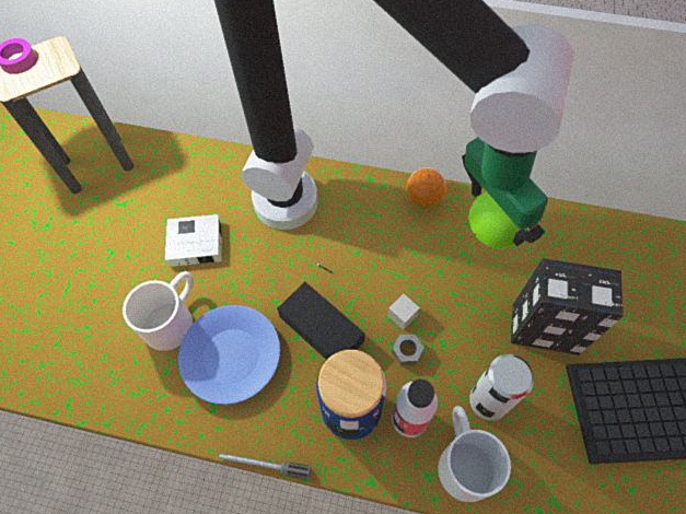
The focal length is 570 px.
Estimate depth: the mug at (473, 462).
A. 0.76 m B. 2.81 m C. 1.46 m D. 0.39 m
A. 0.76 m
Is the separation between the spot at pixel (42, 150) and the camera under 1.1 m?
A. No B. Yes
B. Yes
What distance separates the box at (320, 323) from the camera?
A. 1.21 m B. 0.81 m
B. 0.81 m
